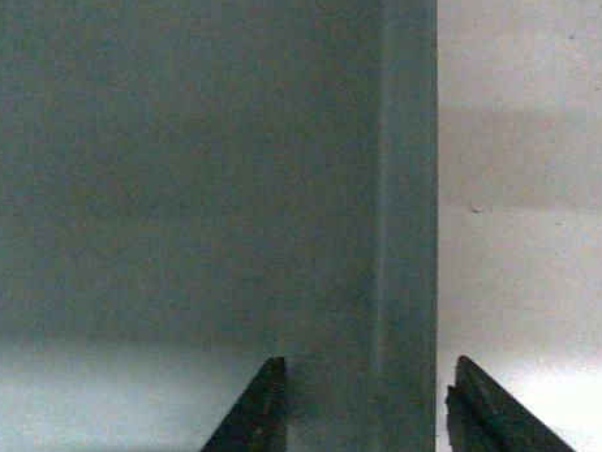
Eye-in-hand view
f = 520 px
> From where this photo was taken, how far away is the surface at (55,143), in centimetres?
approximately 11.8 centimetres
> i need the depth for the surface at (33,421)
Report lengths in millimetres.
approximately 105 millimetres
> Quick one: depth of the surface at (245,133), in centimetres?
approximately 11.5 centimetres
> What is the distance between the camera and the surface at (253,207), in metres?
approximately 0.111 metres
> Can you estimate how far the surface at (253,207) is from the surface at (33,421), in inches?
approximately 2.5 inches
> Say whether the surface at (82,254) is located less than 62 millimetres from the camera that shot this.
no
